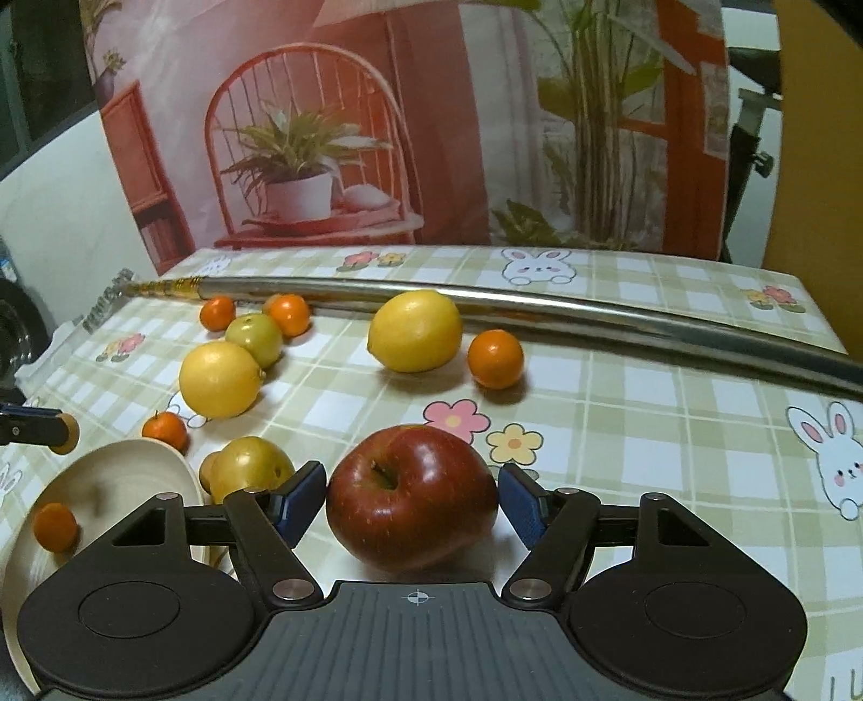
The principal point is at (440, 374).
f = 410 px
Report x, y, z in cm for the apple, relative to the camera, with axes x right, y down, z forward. (-0.1, 3.6, 12.1)
